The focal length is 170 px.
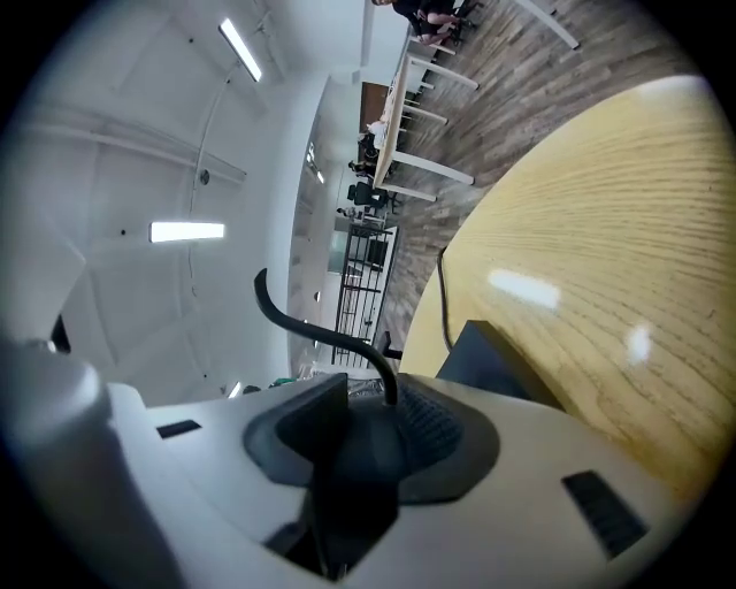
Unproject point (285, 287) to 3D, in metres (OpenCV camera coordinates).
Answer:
(-1.871, -0.075, 3.682)

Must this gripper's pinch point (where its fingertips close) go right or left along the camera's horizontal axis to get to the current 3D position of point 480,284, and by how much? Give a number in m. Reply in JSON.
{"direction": "right", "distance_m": 0.125}

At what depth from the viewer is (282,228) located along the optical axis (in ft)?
10.792

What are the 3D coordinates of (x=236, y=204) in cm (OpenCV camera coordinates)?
(-275.8, -179.3, 287.1)

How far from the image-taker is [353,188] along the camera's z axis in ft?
11.362

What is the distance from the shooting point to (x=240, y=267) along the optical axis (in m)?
3.357

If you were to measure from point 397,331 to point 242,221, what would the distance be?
380.9cm

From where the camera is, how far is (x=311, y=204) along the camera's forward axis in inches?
188.52

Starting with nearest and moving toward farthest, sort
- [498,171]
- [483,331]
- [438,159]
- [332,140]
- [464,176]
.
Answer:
[483,331] → [498,171] → [464,176] → [438,159] → [332,140]

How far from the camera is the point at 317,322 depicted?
567.5 centimetres

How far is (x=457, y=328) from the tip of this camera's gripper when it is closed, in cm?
14.2

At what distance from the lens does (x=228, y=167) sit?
223.1cm

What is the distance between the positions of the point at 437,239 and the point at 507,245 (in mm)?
1804

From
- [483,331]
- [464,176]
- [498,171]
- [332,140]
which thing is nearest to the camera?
[483,331]

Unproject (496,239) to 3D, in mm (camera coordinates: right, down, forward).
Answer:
(127, -51, 147)

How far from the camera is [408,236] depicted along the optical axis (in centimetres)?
274.0

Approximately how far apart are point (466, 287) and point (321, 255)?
528.8cm

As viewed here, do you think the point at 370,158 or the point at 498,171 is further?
the point at 370,158

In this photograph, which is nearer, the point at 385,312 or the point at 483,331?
the point at 483,331

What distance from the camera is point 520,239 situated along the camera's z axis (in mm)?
118

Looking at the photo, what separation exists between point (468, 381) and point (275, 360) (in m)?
5.181

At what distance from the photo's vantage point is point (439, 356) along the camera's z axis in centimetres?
22.2

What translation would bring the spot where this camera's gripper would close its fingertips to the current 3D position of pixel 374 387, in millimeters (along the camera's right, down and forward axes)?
(37, 486, 786)

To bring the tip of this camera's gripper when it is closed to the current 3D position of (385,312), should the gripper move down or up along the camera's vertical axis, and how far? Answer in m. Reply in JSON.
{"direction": "down", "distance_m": 0.394}

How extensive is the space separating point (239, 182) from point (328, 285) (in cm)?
360.5

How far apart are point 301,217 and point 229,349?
13.546ft
